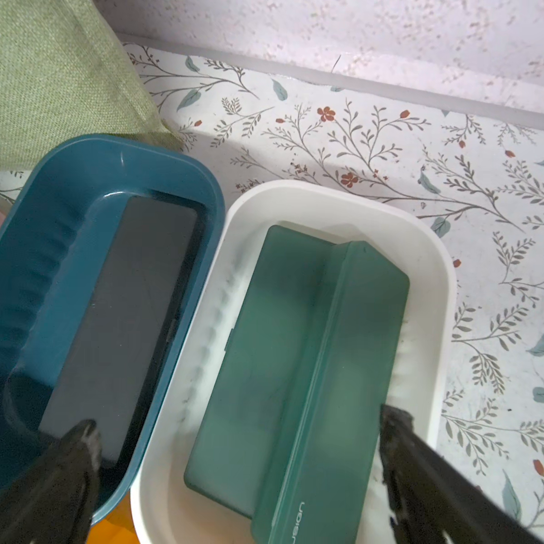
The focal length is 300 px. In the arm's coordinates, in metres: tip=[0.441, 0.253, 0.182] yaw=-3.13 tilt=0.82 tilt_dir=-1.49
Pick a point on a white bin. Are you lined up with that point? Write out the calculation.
White bin: at (435, 282)
Spot straight below the gripper: (255, 409)
Gap right in the picture ≈ 0.129 m
Gap up in the picture ≈ 0.081 m
Picture right, in the arm's axes = (cos(yaw), sin(yaw)) = (cos(-3.13), sin(-3.13)) = (-1.000, -0.012)
Picture up, in the arm's axes = (-sin(yaw), cos(yaw)) = (0.012, -1.000)
Move = gap right · picture right + gap up · picture up = 0.129 · (-1.000, -0.012) + 0.081 · (0.012, -1.000) = (-0.128, -0.083) m
Goal = tip + move = (0.441, 0.253) + (-0.128, -0.083) = (0.313, 0.170) m
Distance to move = √((-0.128)² + (-0.083)²) = 0.153 m
Lined up (within 0.02 m)? 0.153 ≥ 0.02, so no
